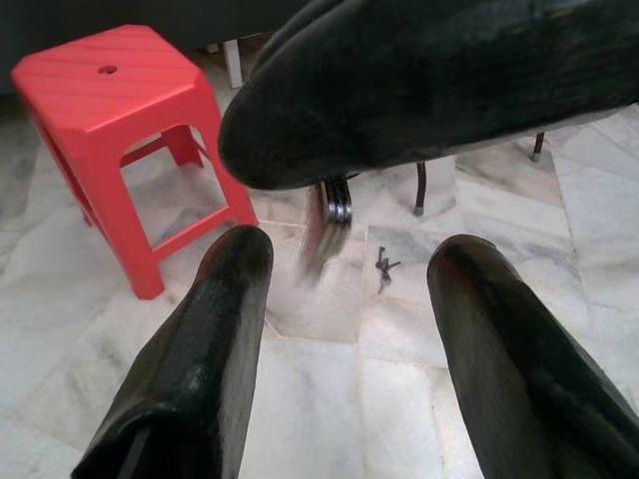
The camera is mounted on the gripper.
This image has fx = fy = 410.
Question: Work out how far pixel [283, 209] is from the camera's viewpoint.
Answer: The depth is 113.5 cm.

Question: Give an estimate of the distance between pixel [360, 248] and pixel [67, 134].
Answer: Just about 68.6 cm.

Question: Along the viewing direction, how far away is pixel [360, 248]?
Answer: Pixel [360, 248] sits about 106.5 cm away.

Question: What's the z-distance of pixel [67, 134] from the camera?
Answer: About 64.7 cm.

